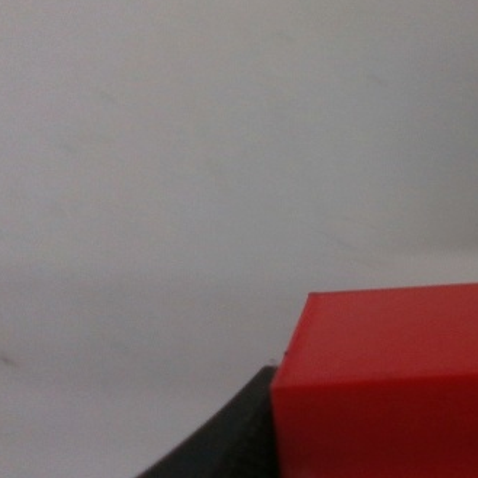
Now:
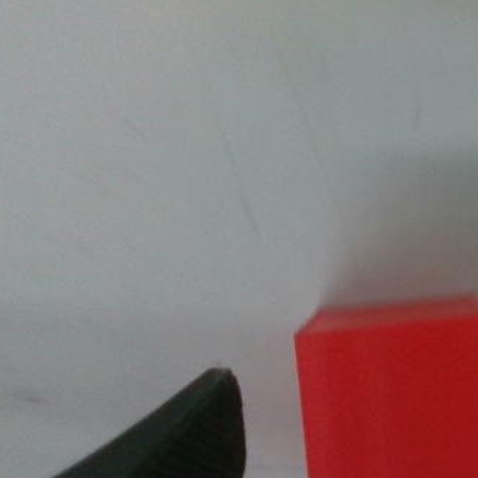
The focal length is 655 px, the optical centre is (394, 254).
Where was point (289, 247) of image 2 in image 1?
[252, 206]
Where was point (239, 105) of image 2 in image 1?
[201, 71]
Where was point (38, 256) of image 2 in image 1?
[18, 217]
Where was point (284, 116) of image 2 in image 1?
[244, 81]
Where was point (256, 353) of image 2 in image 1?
[223, 306]
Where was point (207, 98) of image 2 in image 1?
[171, 65]
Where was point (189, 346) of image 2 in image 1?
[160, 300]
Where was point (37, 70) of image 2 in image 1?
[12, 42]
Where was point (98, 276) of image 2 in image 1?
[73, 235]
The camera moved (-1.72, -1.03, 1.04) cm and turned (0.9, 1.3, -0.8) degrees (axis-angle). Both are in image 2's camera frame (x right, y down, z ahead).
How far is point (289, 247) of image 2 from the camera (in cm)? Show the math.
In image 1: (252, 206)
Lens distortion: small
Corrected for the turn = (252, 206) rotated by (-0.9, -1.3, 0.8) degrees = (237, 214)
Disparity in x = 237 − 289 = -52 px
Pixels from centre = 237 − 394 = -157 px
Depth = (focal length × move right − pixels from centre × move ahead) / disparity = (655 × (-1.72) − (-157) × 1.04) / (-52) = (-1126.6 − (-163.28)) / (-52) = -963.32 / (-52) = 18.5 cm
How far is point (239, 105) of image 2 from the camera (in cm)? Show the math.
In image 1: (201, 71)
Lens distortion: small
Corrected for the turn = (201, 71) rotated by (-0.9, -1.3, 0.8) degrees = (188, 78)
Disparity in x = 188 − 239 = -51 px
Pixels from centre = 188 − 394 = -206 px
Depth = (focal length × move right − pixels from centre × move ahead) / disparity = (655 × (-1.72) − (-206) × 1.04) / (-51) = (-1126.6 − (-214.24)) / (-51) = -912.36 / (-51) = 17.9 cm
